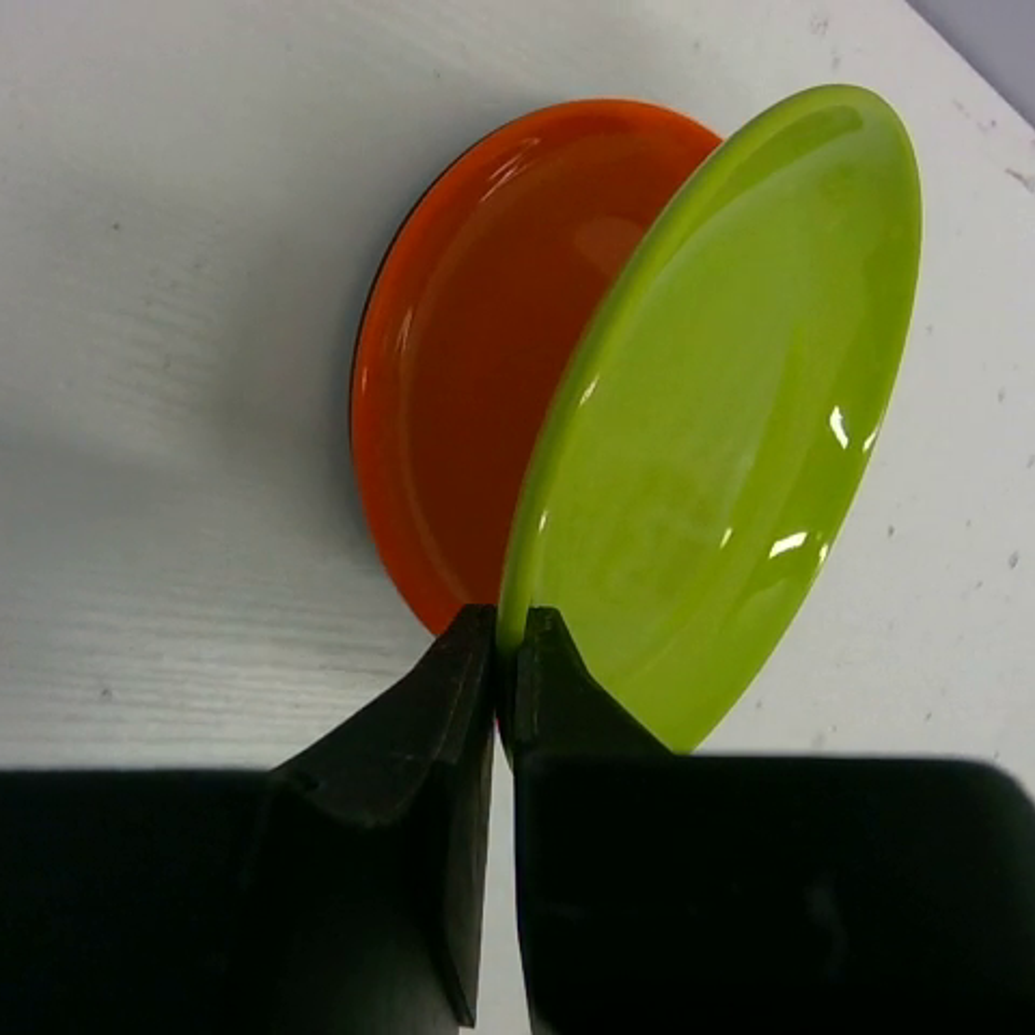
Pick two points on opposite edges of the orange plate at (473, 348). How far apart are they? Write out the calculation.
Actual size: about 11.6 cm
Edges: (380, 554), (599, 100)
Apparent size = sqrt((599 - 380)^2 + (554 - 100)^2) = 504 px
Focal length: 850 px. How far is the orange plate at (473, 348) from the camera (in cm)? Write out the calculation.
Distance = focal length * actual size / apparent size = 850 * 11.6 / 504 = 19.6 cm
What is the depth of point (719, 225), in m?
0.159
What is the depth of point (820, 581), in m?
0.313
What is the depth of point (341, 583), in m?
0.213
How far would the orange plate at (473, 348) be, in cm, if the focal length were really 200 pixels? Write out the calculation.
Distance = focal length * actual size / apparent size = 200 * 11.6 / 504 = 4.6 cm
